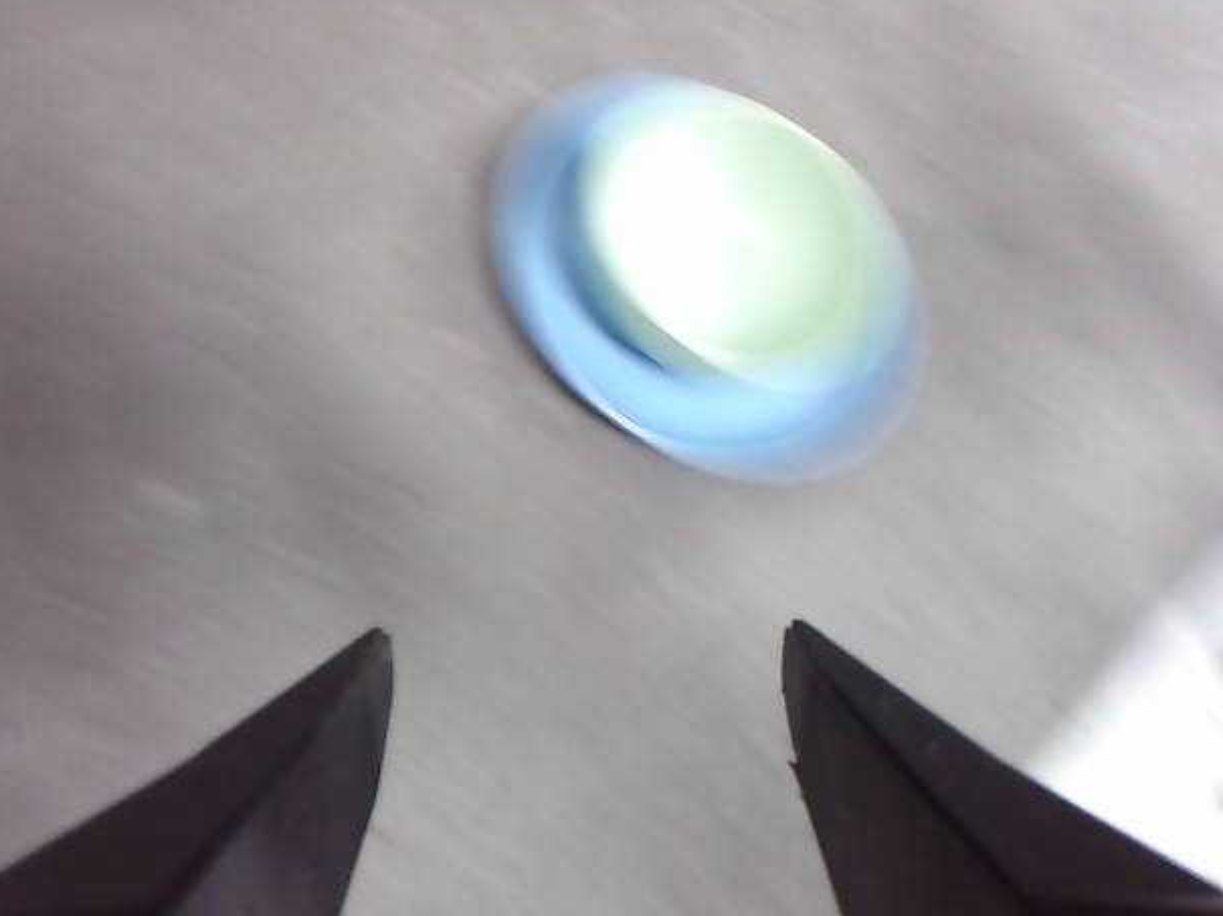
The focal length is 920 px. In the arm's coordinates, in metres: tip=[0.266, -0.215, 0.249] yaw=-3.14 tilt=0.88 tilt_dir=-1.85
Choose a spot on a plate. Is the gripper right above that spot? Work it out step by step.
Plate: pixel (546, 322)
Where the gripper would land: (388, 808)
Offset right in the image ≈ 0.044 m
Offset up in the image ≈ 0.188 m
Image right, in the arm's axes = (cos(yaw), sin(yaw)) = (cos(-3.14), sin(-3.14)) = (-1.000, -0.002)
Image up, in the arm's axes = (-sin(yaw), cos(yaw)) = (0.002, -1.000)
Move = offset right × image right + offset up × image up = 0.044 × (-1.000, -0.002) + 0.188 × (0.002, -1.000) = (-0.044, -0.188) m
Goal = tip + move = (0.266, -0.215) + (-0.044, -0.188) = (0.222, -0.403) m
Distance to move = √((-0.044)² + (-0.188)²) = 0.193 m
Lined up (within 0.02 m)? 0.193 ≥ 0.02, so no
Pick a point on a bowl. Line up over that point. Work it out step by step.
Bowl: pixel (728, 239)
Where the gripper would land: (388, 808)
Offset right in the image ≈ 0.138 m
Offset up in the image ≈ 0.261 m
Image right, in the arm's axes = (cos(yaw), sin(yaw)) = (cos(-3.14), sin(-3.14)) = (-1.000, -0.002)
Image up, in the arm's axes = (-sin(yaw), cos(yaw)) = (0.002, -1.000)
Move = offset right × image right + offset up × image up = 0.138 × (-1.000, -0.002) + 0.261 × (0.002, -1.000) = (-0.137, -0.261) m
Goal = tip + move = (0.266, -0.215) + (-0.137, -0.261) = (0.129, -0.476) m
Distance to move = √((-0.137)² + (-0.261)²) = 0.295 m
Lined up to begin with (within 0.02 m)? 0.295 ≥ 0.02, so no
